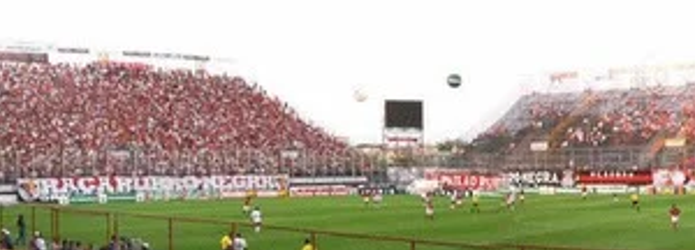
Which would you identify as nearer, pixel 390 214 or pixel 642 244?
pixel 642 244

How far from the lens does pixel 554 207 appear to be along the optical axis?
2136 inches

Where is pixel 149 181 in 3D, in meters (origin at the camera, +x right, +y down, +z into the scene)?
(-12.82, 3.74, 76.47)

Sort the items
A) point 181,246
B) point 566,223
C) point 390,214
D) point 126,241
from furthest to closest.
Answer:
point 390,214 > point 566,223 > point 181,246 > point 126,241

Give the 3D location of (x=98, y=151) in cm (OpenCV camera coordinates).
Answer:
(-1675, 185, 7995)

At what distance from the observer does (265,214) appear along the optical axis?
5359cm

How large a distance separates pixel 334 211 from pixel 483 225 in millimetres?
12916

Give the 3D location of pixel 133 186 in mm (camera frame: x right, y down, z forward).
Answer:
(-13648, 3976, 75361)

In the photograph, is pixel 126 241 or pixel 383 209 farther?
pixel 383 209

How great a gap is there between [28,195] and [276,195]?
16.7 m

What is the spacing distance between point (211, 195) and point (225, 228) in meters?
35.8

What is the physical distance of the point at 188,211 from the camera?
183 feet

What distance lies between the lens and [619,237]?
34.7 meters

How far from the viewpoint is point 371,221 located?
1827 inches

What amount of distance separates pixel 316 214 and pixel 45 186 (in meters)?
25.2

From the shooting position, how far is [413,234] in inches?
1514

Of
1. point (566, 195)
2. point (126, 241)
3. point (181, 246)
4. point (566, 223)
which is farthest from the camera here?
point (566, 195)

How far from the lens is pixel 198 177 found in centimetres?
7969

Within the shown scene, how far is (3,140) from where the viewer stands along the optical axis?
83196 millimetres

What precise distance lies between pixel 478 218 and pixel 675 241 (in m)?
14.7

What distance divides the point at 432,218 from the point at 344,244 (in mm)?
13585

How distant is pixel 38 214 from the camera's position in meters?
53.3

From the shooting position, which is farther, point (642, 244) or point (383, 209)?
point (383, 209)
